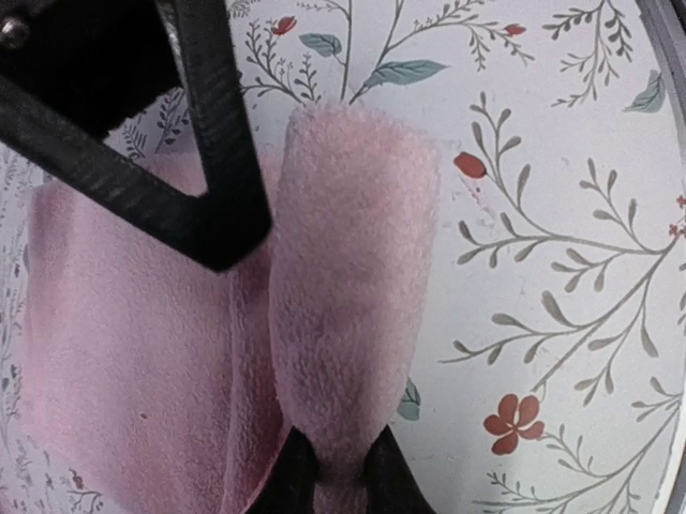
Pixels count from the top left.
the depth at the surface at x=131, y=217? Give it in inches.
2.4

Tell me how far into the scene the surface at x=193, y=167 sits, measured from the camera. Give it in inches.
5.7

If I drew a straight line from the surface at x=367, y=345 to the surface at x=298, y=76, how long would it be? Give it in inches.
4.3

